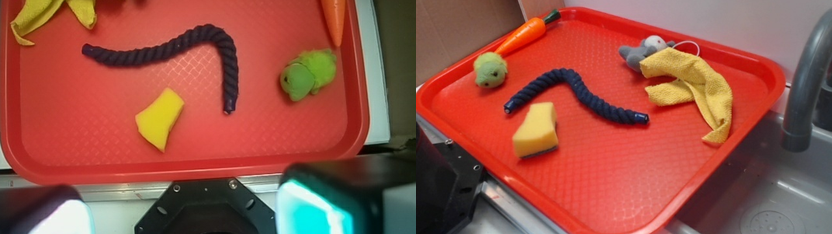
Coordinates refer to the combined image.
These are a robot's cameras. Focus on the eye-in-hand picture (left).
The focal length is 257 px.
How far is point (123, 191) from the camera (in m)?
0.280
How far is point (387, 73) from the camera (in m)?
0.294
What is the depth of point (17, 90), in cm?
27.6
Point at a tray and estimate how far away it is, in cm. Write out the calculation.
Pixel: (185, 161)
Endpoints: (0, 55), (359, 43)
Span in the image = sqrt((359 - 0)^2 + (55 - 43)^2) = 359 px
Physical span: about 39.8 cm
Distance = focal length * physical span / span in the image = 257 * 39.8 / 359 = 28.5 cm
